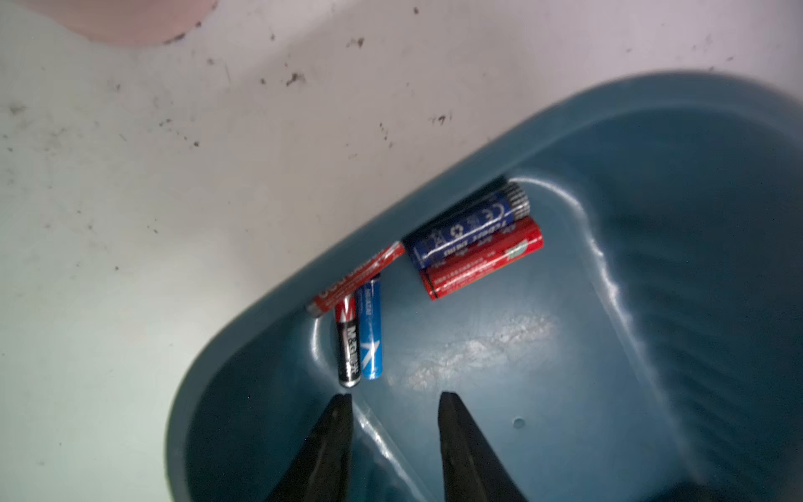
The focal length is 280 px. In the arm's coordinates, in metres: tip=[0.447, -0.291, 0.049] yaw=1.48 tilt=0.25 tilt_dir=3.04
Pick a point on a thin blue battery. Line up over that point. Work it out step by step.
Thin blue battery: pixel (369, 304)
Going straight down, the gripper lands at: (398, 346)
Error right in the picture ~ -0.012 m
Error up in the picture ~ 0.022 m
Picture right, in the arm's axes = (cos(yaw), sin(yaw)) = (cos(1.48), sin(1.48)) = (0.091, 0.996)
Picture up, in the arm's axes = (-sin(yaw), cos(yaw)) = (-0.996, 0.091)
Move = error right * picture right + error up * picture up = -0.012 * (0.091, 0.996) + 0.022 * (-0.996, 0.091) = (-0.023, -0.010) m
Target = tip + move = (0.447, -0.291) + (-0.023, -0.010) = (0.424, -0.301) m
Distance to move = sqrt((-0.023)**2 + (-0.010)**2) = 0.025 m
Lined up before the move (within 0.02 m)? 0.025 >= 0.02, so no
